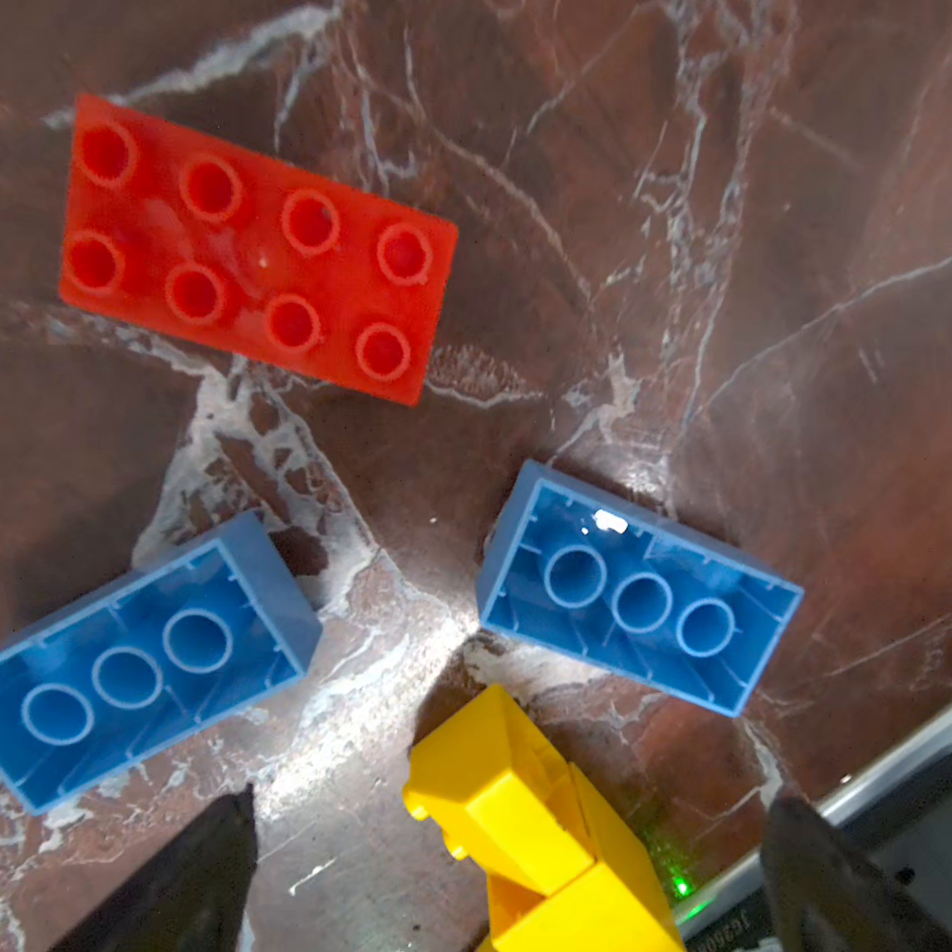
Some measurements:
Someone told to hand over the left one of the small yellow plastic brick at (492, 780) and the red lego at (220, 247), as seen in this photo, gives the small yellow plastic brick at (492, 780). Was that wrong?

yes

Which direction, right or left, must x grow across the image so that the red lego at (220, 247) gets a smaller x than the small yellow plastic brick at (492, 780)?

right

